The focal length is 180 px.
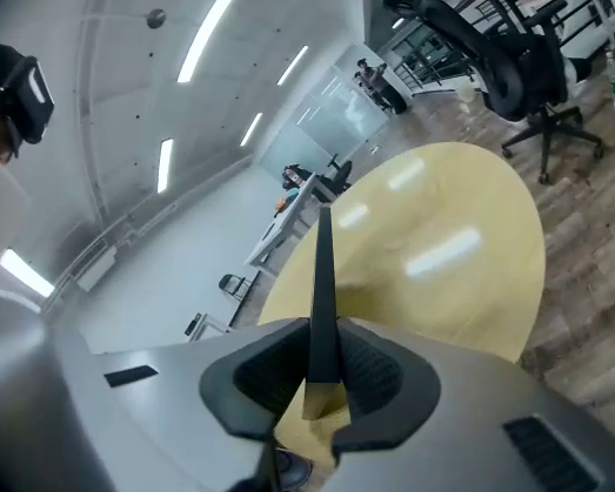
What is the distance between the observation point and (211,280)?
4.07 m

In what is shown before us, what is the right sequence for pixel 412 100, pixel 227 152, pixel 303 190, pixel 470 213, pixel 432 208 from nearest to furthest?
pixel 470 213, pixel 432 208, pixel 303 190, pixel 412 100, pixel 227 152

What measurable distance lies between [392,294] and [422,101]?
189.52 inches

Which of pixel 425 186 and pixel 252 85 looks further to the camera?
pixel 252 85

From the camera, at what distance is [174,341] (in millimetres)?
3057

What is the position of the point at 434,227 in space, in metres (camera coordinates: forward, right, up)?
(0.179, 0.150, 0.020)

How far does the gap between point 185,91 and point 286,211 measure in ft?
12.08

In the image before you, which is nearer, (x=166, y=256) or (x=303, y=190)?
(x=303, y=190)

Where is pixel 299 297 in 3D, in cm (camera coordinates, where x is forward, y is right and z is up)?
(37.4, -1.8, -11.0)

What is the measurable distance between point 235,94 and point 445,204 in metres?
5.86

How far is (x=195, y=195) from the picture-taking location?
4627 millimetres

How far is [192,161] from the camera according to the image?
4.47 m

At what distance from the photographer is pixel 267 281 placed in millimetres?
3785

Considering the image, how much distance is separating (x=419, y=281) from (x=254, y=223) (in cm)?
558.0

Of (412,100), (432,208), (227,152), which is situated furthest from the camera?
(227,152)

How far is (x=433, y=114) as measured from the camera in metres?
1.97

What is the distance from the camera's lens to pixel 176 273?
12.009ft

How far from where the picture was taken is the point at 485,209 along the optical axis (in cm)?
12.7

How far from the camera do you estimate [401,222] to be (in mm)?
239

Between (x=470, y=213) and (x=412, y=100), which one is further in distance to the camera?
(x=412, y=100)

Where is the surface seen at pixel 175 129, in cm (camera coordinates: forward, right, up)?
(302.7, -298.7, 248.4)

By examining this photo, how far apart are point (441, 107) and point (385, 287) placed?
11.289 ft

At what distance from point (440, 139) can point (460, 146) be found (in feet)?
6.96
